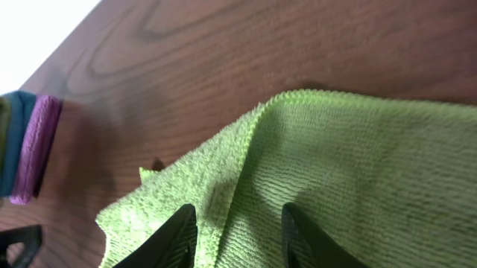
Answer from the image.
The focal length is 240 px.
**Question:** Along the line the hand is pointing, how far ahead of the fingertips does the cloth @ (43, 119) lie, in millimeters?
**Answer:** 218 mm

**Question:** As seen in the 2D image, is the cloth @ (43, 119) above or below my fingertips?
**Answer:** above

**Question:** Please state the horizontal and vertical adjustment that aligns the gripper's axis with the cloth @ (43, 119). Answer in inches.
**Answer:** left 10.0 in, down 1.7 in

